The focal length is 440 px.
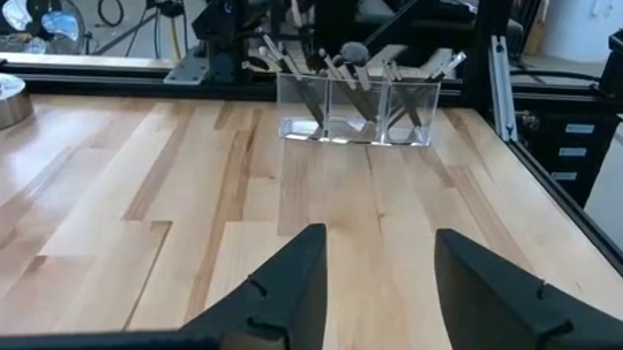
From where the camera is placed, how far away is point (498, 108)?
55.7cm

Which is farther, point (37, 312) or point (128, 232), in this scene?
point (128, 232)

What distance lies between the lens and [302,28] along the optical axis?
17.09 inches

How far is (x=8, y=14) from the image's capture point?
2884 mm

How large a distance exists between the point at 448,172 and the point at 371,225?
13.5 centimetres

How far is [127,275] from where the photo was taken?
0.322 metres

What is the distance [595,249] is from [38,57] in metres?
0.804

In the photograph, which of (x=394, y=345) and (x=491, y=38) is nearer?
(x=394, y=345)

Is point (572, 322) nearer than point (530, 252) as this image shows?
Yes

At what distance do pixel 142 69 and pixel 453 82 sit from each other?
468 mm

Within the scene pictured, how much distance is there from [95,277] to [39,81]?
415mm

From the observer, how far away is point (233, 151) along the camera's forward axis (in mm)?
491

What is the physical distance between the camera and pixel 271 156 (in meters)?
0.484

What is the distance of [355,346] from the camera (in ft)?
0.891

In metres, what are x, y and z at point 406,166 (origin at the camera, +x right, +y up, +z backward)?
(0.106, 0.010, -0.475)

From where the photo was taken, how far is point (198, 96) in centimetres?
62.0

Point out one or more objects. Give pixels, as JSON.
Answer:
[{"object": "clear organizer", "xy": [358, 105]}]

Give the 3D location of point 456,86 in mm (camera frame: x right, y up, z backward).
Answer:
(218, 133, -637)
